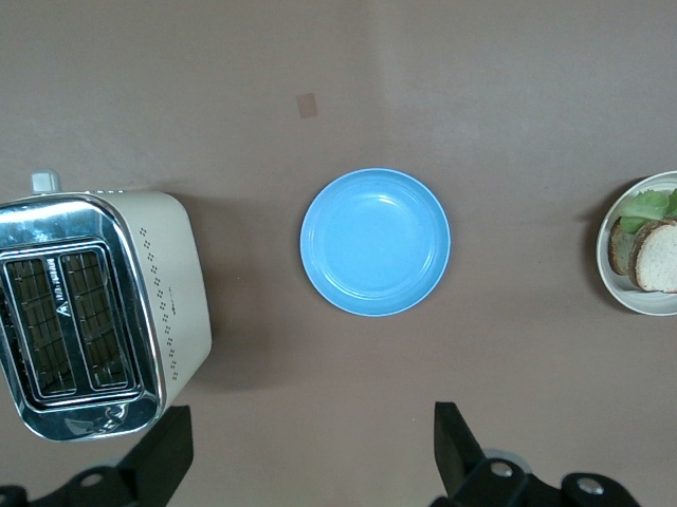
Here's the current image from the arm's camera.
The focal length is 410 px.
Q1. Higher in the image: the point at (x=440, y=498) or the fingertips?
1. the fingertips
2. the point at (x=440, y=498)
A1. 1.

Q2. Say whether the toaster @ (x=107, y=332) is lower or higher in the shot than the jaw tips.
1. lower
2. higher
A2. 2.

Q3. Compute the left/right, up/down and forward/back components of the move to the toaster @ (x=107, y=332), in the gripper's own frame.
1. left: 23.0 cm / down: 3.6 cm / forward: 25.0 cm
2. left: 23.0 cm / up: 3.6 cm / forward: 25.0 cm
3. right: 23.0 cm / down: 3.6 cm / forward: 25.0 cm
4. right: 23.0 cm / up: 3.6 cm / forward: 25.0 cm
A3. 1.

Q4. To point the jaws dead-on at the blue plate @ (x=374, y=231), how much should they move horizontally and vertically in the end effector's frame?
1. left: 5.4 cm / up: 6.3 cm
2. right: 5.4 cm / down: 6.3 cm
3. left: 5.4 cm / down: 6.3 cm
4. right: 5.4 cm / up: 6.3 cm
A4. 4.

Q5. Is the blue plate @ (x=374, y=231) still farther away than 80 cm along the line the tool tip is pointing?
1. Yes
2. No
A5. 2.

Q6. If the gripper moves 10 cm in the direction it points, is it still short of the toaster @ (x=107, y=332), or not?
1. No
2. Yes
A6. 2.

